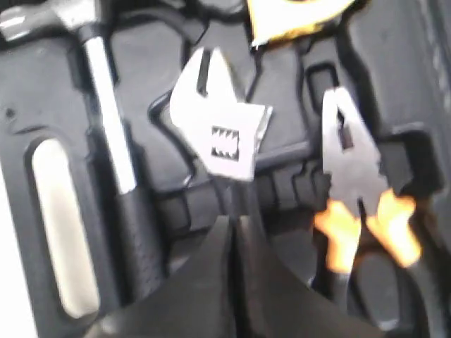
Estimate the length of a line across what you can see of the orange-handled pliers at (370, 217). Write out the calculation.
True size ≈ 4.3 cm
Edge pixels: (321, 231), (415, 205)
Apparent size = √((415 - 321)² + (231 - 205)²) = 98 px
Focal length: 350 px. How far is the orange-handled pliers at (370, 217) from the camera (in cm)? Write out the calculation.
Distance = focal length × true size / apparent size = 350 × 4.3 / 98 = 15.4 cm
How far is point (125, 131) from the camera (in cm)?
16.7
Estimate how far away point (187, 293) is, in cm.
6.9
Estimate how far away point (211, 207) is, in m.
0.167
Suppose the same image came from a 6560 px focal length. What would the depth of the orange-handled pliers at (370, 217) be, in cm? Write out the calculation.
Distance = focal length × true size / apparent size = 6560 × 4.3 / 98 = 287.8 cm
